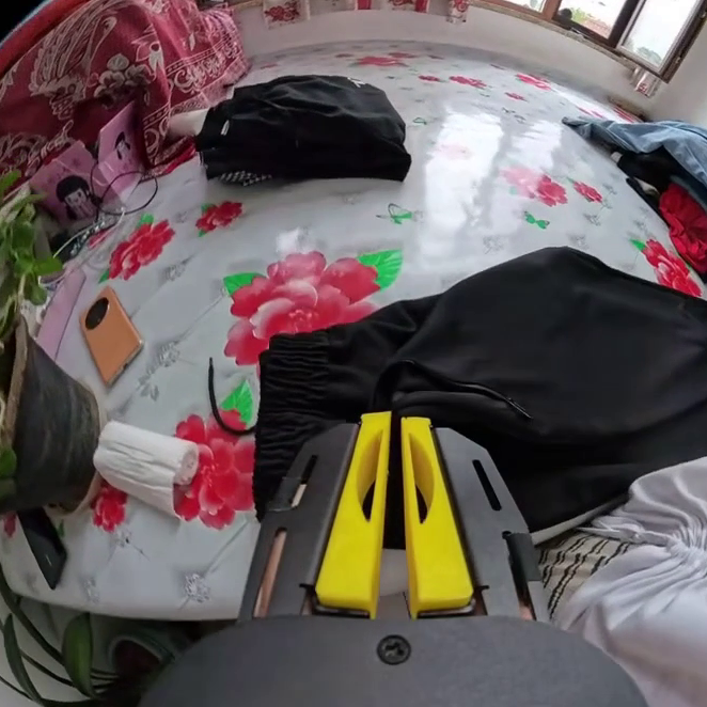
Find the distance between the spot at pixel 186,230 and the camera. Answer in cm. It's 46.7 cm away.
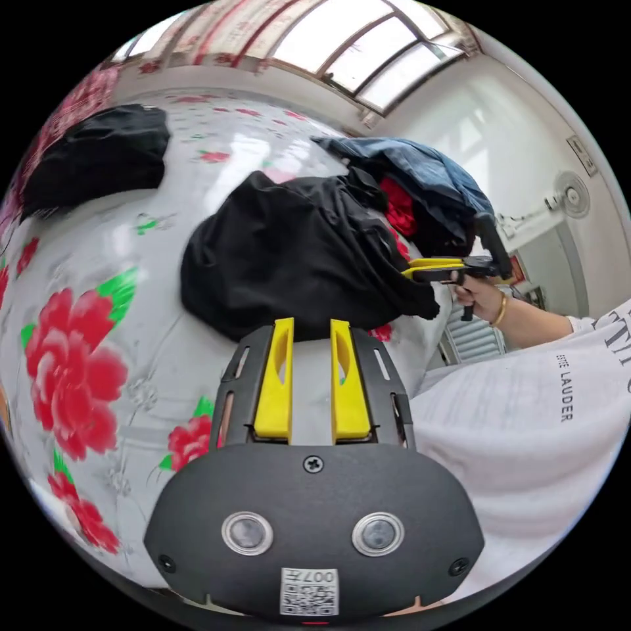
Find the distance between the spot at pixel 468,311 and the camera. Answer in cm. It's 29.7 cm away.
